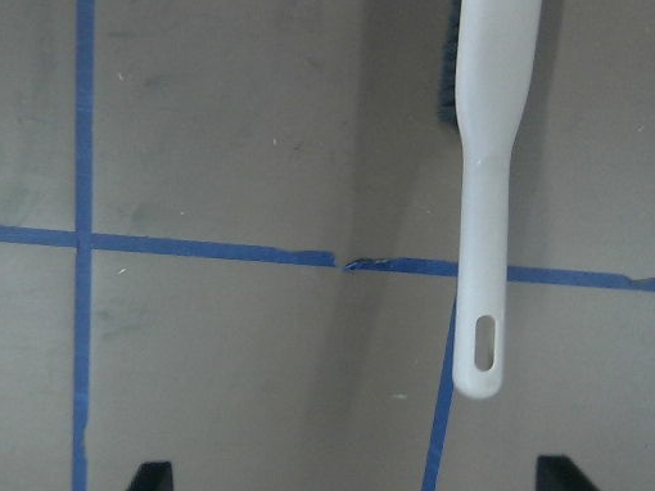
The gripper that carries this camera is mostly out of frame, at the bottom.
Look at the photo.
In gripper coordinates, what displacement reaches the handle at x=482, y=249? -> right by 7.7 cm, up by 4.6 cm, forward by 15.4 cm
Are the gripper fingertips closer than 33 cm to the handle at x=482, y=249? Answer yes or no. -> yes
